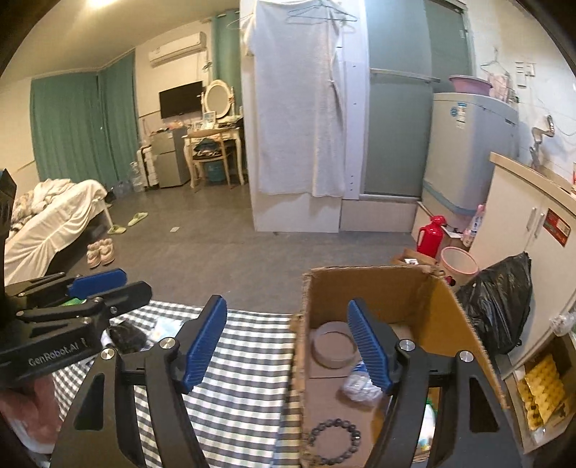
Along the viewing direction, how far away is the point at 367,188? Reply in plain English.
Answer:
About 4.7ft from the camera.
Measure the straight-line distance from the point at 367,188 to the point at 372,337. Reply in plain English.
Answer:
Around 4.9ft, point to point.
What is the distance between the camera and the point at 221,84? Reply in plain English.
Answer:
7.2ft from the camera.
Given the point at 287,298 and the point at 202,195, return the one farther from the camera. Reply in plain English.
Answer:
My answer is the point at 202,195.
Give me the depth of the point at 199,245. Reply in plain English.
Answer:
It's roughly 4.9ft from the lens.
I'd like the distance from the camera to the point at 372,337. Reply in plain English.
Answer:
The camera is 0.3ft from the point at 372,337.
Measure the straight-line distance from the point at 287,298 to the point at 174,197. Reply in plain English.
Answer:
approx 6.7ft
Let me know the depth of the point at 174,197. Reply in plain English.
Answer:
Maybe 7.8ft.
